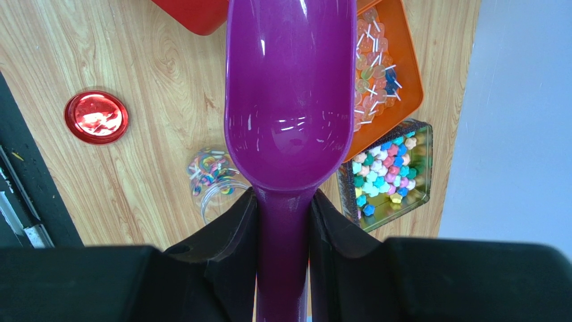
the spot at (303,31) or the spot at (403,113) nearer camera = the spot at (303,31)
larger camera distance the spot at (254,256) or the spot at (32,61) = the spot at (32,61)
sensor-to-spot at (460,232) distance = 66 centimeters
